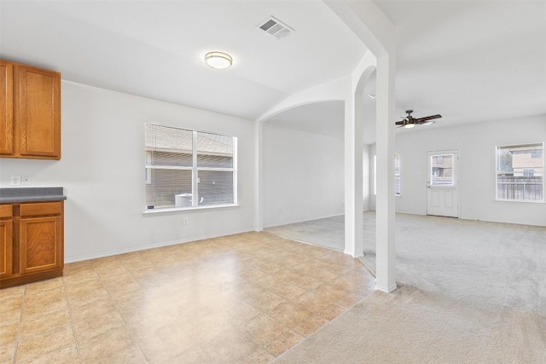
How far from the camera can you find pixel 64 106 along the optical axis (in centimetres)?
352

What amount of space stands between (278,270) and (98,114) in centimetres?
356

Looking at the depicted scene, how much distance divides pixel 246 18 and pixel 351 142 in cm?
226

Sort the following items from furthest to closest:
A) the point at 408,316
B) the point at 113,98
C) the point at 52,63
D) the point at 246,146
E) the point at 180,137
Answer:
1. the point at 246,146
2. the point at 180,137
3. the point at 113,98
4. the point at 52,63
5. the point at 408,316

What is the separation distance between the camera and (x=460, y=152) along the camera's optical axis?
24.3ft

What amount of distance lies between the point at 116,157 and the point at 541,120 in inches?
376

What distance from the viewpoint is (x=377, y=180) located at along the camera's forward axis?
2.72 meters

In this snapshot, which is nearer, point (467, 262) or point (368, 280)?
point (368, 280)

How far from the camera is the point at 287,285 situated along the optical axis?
2824mm

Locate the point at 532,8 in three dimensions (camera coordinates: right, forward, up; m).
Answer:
(2.48, 2.36, 1.65)

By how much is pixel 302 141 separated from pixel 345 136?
10.7ft

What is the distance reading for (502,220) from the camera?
22.0 ft

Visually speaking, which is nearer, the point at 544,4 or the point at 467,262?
the point at 544,4

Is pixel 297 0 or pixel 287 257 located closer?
pixel 297 0

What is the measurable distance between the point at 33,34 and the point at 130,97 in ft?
4.64

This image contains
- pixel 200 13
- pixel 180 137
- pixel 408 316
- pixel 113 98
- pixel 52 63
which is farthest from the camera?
pixel 180 137

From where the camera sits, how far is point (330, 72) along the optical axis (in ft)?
12.5

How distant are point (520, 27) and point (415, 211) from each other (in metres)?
6.62

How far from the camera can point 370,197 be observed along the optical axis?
9656mm

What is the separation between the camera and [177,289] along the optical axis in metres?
2.70

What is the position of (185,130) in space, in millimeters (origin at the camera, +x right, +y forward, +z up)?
(-1696, 4809, 993)

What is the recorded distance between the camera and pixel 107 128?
3885 millimetres

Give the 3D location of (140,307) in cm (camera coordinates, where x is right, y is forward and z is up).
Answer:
(-124, 232, -117)
